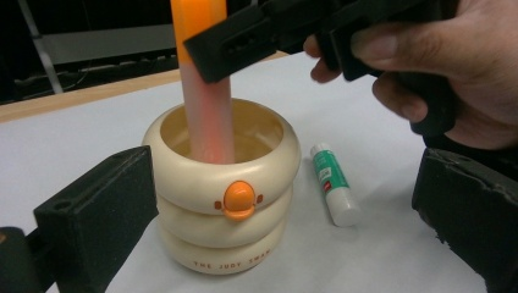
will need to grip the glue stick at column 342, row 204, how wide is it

2.5 centimeters.

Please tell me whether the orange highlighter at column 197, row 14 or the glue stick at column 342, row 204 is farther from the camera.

The glue stick.

